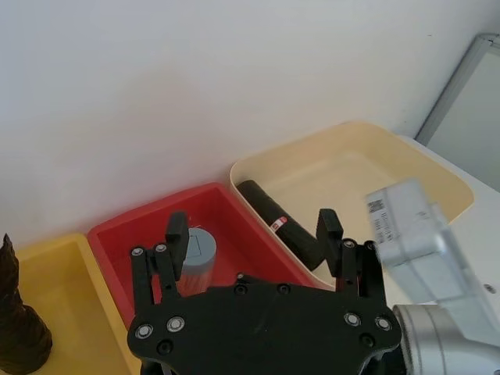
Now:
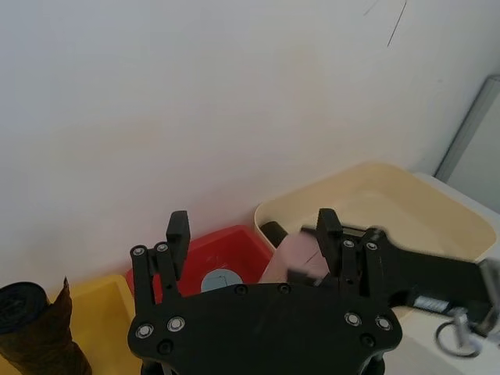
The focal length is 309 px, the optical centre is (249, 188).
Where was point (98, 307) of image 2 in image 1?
[57, 269]
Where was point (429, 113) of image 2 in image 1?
[416, 71]
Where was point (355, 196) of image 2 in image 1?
[336, 156]
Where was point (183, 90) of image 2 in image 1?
[145, 17]
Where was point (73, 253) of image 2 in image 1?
[22, 210]
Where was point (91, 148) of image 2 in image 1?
[31, 84]
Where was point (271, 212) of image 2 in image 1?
[248, 170]
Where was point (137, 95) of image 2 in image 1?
[86, 19]
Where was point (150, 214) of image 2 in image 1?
[112, 167]
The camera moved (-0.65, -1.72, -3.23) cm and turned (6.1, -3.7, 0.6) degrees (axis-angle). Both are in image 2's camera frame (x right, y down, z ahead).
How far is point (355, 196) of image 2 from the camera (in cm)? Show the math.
In image 1: (336, 156)
Lens distortion: small
Corrected for the turn = (336, 156) rotated by (-6.1, 3.7, -0.6) degrees = (357, 188)
Disparity in y = 188 - 196 = -8 px, too small to triangulate
Depth by eye ≈ 65.1 cm
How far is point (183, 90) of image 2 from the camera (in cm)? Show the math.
In image 1: (145, 17)
Lens distortion: small
Corrected for the turn = (145, 17) rotated by (-6.1, 3.7, -0.6) degrees = (170, 61)
Disparity in y = 61 - 90 = -29 px
Pixels from centre = 61 - 188 = -127 px
Depth = (focal length × move down - pixels from centre × move ahead) / disparity = (309 × (-1.72) - (-127) × (-3.23)) / (-29) = (-531.48 - 410.21) / (-29) = -941.69 / (-29) = 32.5 cm
